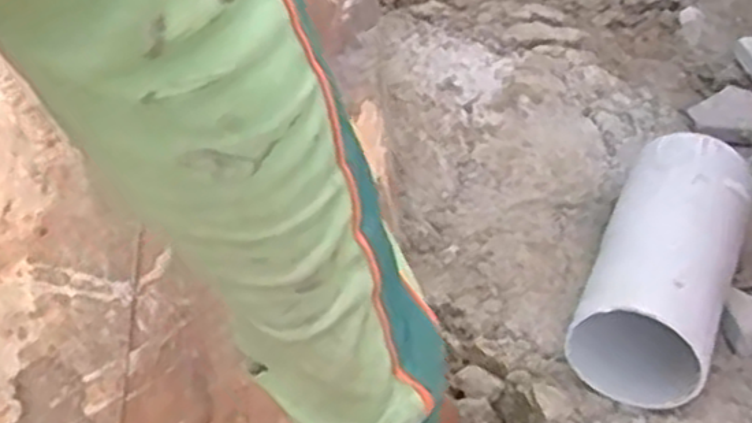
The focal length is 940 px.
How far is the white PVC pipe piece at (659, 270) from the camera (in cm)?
66.3
